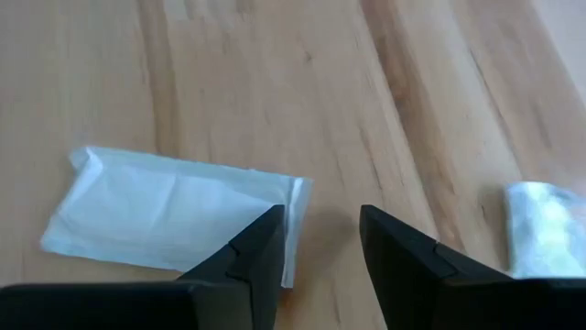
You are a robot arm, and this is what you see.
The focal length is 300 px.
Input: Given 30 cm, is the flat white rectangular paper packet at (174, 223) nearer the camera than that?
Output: Yes.
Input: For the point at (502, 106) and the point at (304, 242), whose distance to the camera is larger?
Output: point at (502, 106)
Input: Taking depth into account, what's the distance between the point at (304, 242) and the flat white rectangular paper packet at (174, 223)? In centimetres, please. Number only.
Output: 5.0
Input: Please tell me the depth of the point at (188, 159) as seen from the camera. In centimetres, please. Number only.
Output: 11.9
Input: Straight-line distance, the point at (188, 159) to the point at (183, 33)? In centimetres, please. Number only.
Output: 5.9
